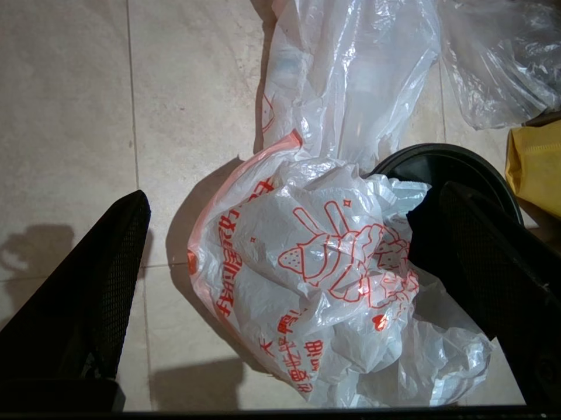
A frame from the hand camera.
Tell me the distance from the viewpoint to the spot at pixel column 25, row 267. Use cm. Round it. approximately 52cm
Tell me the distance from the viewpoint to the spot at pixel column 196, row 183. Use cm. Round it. approximately 62cm
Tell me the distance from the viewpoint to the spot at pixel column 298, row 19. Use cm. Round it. approximately 57cm
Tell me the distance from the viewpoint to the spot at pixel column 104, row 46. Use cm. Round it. approximately 58cm
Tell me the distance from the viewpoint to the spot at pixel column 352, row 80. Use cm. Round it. approximately 63cm
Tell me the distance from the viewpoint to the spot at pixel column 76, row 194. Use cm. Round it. approximately 55cm
